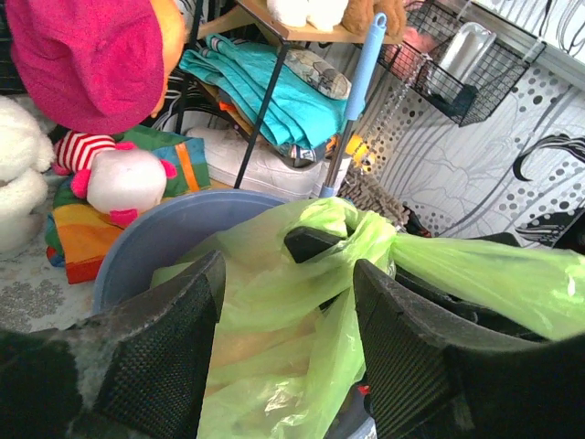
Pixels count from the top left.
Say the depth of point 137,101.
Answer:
The z-distance from the camera to point 137,101 is 49.2cm.
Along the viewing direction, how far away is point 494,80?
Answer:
The z-distance from the camera to point 494,80 is 68.0cm.
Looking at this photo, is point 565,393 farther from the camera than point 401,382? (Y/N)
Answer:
N
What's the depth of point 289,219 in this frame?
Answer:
The distance from the camera to point 289,219 comes out to 24.3cm.
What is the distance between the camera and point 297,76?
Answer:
The scene depth at point 297,76 is 62.2cm.
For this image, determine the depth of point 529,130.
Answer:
In this image, the depth of point 529,130 is roughly 69.7cm.
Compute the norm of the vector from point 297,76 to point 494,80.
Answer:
The actual distance between point 297,76 and point 494,80 is close to 38.8cm.
